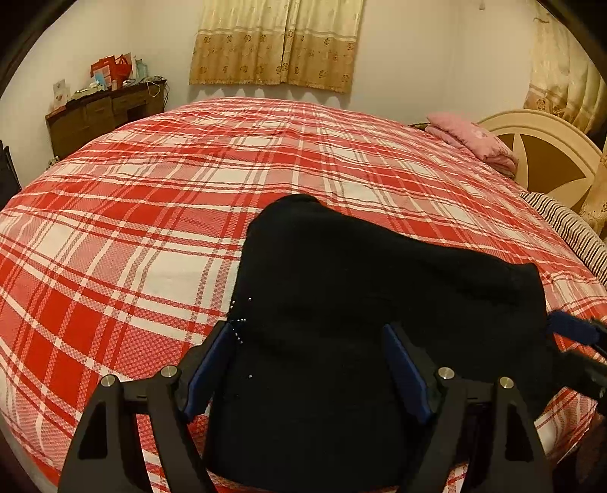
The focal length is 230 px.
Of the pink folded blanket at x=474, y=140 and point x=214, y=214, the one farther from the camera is the pink folded blanket at x=474, y=140.
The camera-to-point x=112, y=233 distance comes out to 6 inches.
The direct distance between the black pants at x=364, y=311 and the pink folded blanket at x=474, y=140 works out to 54 inches.
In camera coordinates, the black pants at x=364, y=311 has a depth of 4 inches.
